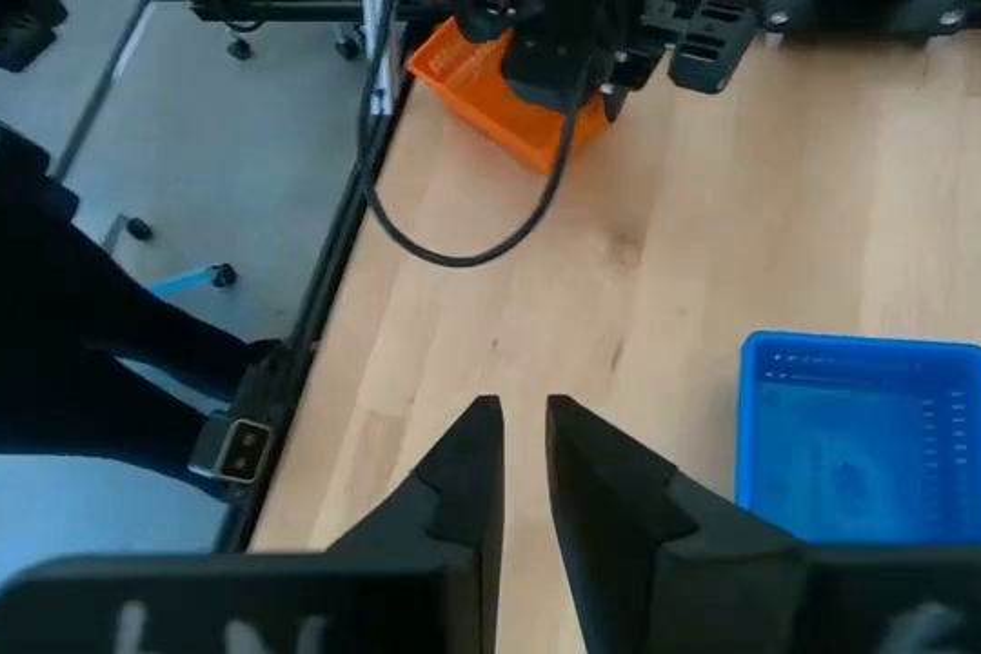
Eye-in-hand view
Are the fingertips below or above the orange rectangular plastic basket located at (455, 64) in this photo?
below
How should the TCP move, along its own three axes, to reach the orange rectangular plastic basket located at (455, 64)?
0.024 m left, 0.088 m up and 0.438 m forward
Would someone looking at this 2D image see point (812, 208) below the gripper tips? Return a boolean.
false
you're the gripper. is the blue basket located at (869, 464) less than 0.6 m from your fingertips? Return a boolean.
true
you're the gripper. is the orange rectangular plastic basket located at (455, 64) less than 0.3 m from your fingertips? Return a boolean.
false
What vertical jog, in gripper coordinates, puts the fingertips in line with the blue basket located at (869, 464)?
0.142 m down
